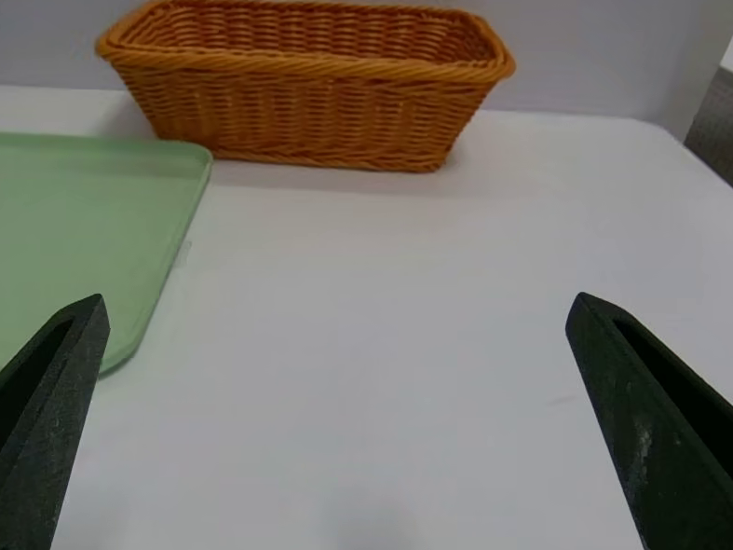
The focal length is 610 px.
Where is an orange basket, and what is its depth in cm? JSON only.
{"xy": [305, 83], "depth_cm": 40.8}
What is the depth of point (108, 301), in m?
0.322
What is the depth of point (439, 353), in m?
0.299
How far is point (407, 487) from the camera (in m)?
0.236
